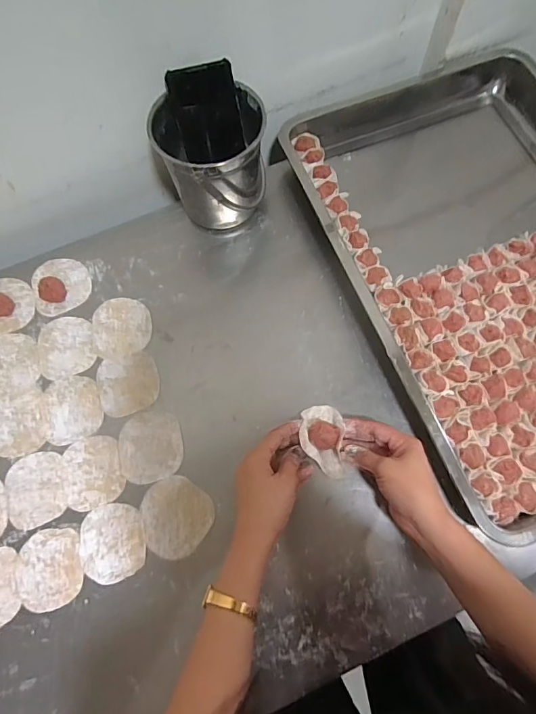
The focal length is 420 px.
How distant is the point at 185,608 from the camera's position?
1.457ft

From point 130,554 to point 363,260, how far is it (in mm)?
437

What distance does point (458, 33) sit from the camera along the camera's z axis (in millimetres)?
579

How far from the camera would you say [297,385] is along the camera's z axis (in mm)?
516

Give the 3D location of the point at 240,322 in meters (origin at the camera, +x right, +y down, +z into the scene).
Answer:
(-0.035, -0.044, 0.542)

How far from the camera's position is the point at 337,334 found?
1.773 feet

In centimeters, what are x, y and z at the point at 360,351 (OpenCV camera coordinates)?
(11.6, -0.6, 53.1)

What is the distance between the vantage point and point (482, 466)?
447mm

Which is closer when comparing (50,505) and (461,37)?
(50,505)

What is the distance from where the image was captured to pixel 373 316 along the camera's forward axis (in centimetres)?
49.2

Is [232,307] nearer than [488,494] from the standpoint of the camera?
No

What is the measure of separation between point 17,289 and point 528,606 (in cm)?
65.5

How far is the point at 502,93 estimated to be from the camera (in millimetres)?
639

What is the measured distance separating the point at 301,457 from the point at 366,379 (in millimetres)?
131

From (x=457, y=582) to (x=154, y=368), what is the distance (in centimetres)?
38.9

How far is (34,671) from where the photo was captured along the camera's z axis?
1.424 feet

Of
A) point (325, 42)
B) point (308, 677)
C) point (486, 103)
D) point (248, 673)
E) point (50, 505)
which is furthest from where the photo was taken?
point (486, 103)

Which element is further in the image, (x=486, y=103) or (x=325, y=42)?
(x=486, y=103)

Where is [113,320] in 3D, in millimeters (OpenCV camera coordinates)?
(-202, -47, 552)

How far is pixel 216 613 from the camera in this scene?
0.349m

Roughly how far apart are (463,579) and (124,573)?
33.7cm

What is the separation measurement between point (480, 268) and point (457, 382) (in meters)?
0.156

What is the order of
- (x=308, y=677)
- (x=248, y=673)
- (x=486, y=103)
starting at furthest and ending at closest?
(x=486, y=103) → (x=308, y=677) → (x=248, y=673)
